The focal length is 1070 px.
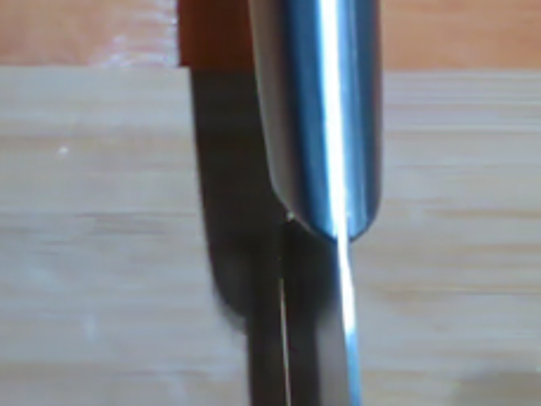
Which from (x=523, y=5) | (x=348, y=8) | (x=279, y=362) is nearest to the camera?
(x=348, y=8)

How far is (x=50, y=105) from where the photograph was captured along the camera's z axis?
25.6 cm

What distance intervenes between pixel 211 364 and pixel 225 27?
9.0cm

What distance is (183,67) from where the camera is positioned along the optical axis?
0.860ft

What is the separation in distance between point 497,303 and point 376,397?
3.8 centimetres

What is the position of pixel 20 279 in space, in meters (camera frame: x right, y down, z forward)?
(-0.060, 0.018, 0.250)

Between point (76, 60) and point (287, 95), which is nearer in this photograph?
point (287, 95)

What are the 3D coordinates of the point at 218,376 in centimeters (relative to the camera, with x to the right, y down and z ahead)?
(-1.2, 4.1, 25.5)

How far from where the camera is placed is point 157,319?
0.834 feet

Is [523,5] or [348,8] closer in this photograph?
[348,8]

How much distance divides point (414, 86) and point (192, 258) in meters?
0.07

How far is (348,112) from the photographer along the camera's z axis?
175 mm

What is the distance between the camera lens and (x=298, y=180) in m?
0.18

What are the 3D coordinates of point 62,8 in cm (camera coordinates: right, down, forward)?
(-5.5, -5.2, 27.7)

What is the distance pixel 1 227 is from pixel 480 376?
0.395ft

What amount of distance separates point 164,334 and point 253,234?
3.2cm

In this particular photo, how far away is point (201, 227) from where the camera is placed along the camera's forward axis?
25.9 centimetres

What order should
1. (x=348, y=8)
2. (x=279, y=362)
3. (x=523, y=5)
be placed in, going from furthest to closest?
1. (x=523, y=5)
2. (x=279, y=362)
3. (x=348, y=8)

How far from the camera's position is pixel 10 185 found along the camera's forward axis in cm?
25.2

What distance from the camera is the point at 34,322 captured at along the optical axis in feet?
0.82

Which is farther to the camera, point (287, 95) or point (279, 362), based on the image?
point (279, 362)

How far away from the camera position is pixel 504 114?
275mm

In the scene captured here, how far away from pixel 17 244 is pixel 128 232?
0.088ft
